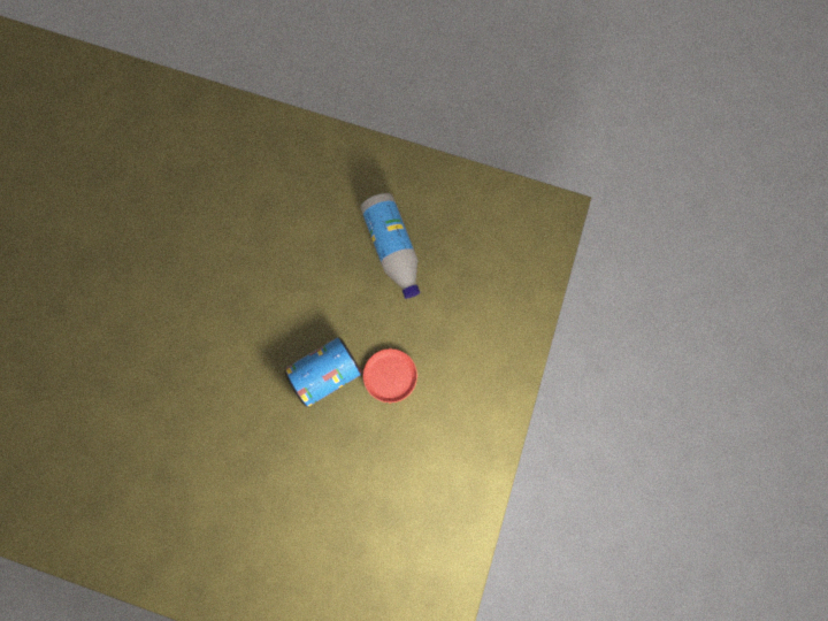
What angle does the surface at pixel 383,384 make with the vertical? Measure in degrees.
90
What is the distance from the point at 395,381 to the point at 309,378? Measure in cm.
15.4
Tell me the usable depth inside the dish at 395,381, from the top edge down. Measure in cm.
1.3
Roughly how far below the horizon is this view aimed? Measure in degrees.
76
